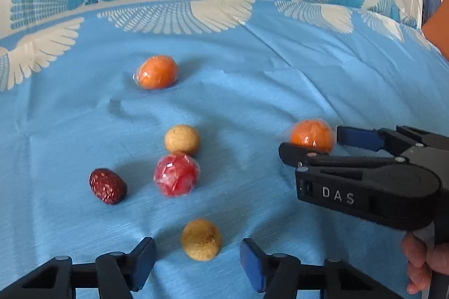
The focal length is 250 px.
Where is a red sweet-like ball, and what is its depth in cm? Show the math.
Location: (176, 177)
Edge pixels: (153, 175), (199, 175)
Apparent size = 199 - 153 = 46 px
Real size ~ 3.1 cm
Depth = focal length * real size / apparent size = 250 * 3.1 / 46 = 16.8 cm
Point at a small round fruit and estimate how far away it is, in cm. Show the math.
Location: (200, 237)
Edge pixels: (186, 225), (216, 255)
Apparent size = sqrt((216 - 186)**2 + (255 - 225)**2) = 42 px
Real size ~ 2.7 cm
Depth = focal length * real size / apparent size = 250 * 2.7 / 42 = 16.1 cm
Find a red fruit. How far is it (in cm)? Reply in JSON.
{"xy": [107, 184], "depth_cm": 16.8}
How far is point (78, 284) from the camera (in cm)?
8.7
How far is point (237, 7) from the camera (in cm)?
37.1
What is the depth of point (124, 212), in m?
0.173
